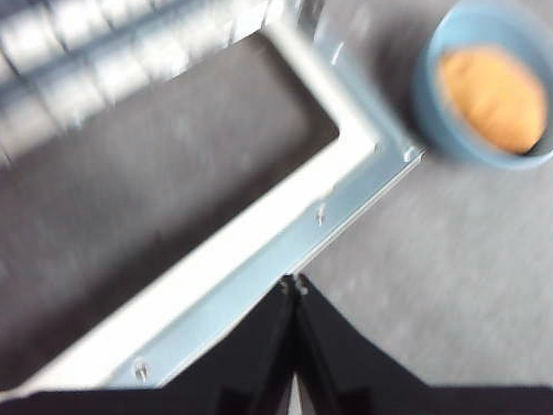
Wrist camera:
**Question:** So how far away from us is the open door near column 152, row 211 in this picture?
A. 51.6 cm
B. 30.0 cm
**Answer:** B. 30.0 cm

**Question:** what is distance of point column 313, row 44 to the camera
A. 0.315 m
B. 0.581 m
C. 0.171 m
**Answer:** A. 0.315 m

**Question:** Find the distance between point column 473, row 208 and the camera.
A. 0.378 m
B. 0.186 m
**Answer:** A. 0.378 m

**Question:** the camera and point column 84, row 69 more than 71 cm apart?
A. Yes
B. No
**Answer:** B. No

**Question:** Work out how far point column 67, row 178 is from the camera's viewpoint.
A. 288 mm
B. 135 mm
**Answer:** A. 288 mm

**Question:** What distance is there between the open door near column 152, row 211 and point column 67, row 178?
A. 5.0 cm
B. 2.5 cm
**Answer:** A. 5.0 cm

